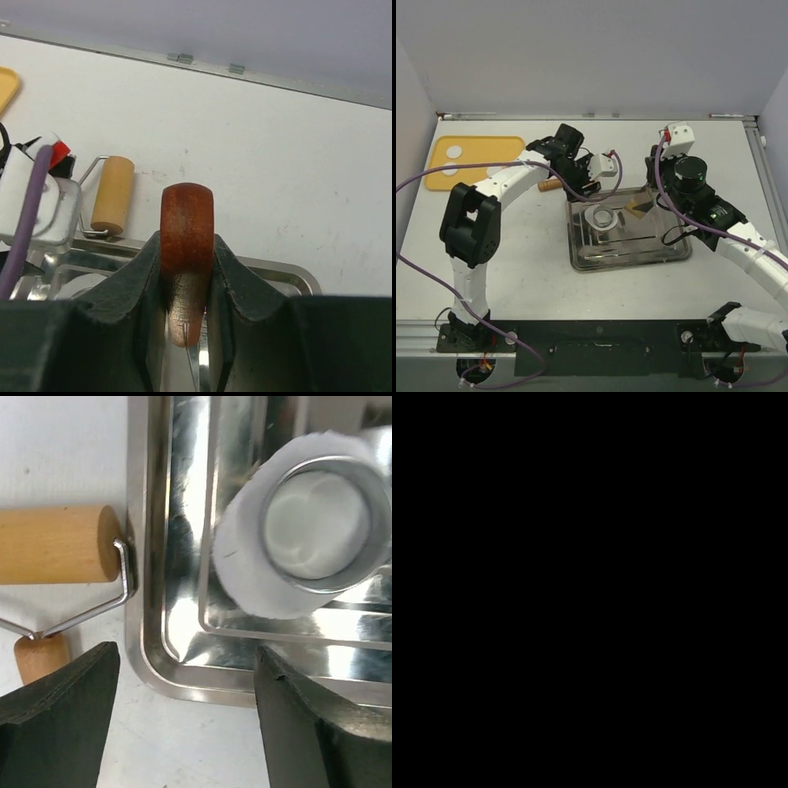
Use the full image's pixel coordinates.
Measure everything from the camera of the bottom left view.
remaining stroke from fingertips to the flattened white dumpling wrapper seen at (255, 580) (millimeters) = 67
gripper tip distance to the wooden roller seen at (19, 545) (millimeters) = 101
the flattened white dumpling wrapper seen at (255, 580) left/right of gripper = right
